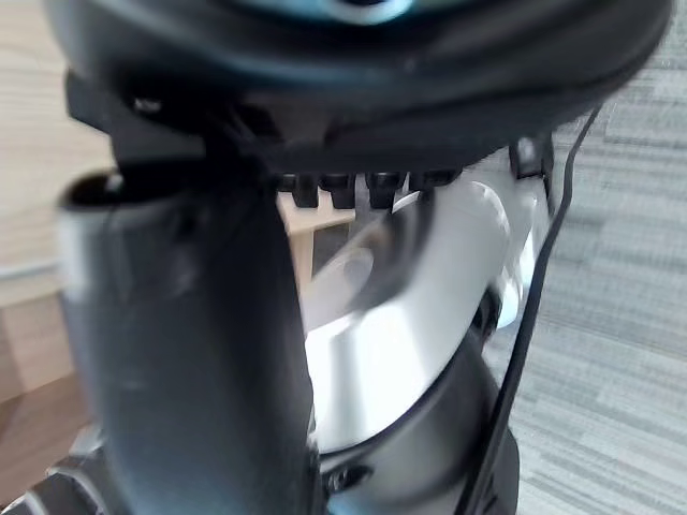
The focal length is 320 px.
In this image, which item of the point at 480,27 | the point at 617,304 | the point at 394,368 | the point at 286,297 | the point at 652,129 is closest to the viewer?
the point at 480,27

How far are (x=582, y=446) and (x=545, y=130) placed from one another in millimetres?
945

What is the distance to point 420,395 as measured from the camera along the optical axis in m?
0.134

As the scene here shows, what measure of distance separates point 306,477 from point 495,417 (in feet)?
0.359

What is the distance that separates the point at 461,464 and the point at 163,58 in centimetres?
16.6

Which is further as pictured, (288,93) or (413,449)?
(413,449)

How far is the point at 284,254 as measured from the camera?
2.64 inches

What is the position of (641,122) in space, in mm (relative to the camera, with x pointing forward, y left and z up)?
(520, -482, 228)

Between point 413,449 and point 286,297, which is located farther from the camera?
point 413,449

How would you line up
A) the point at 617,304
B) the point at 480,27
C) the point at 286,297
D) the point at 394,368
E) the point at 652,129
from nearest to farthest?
the point at 480,27 → the point at 286,297 → the point at 394,368 → the point at 652,129 → the point at 617,304

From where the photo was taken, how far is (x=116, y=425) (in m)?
0.051

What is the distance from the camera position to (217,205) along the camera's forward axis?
2.03 inches

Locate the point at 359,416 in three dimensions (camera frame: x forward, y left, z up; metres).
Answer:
(0.128, -0.004, -0.062)

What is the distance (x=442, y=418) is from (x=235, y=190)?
0.128 meters

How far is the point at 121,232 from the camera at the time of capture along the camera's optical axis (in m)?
0.046

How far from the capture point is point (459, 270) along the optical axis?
15.3 centimetres

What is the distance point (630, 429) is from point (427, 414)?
31.84 inches

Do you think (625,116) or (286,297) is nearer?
(286,297)

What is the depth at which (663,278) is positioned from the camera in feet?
1.805

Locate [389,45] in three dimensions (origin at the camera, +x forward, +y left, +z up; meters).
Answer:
(0.043, -0.005, 0.029)

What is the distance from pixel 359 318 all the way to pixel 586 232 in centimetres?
65.9

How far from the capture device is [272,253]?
0.204 ft

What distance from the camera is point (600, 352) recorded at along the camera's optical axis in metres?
0.646
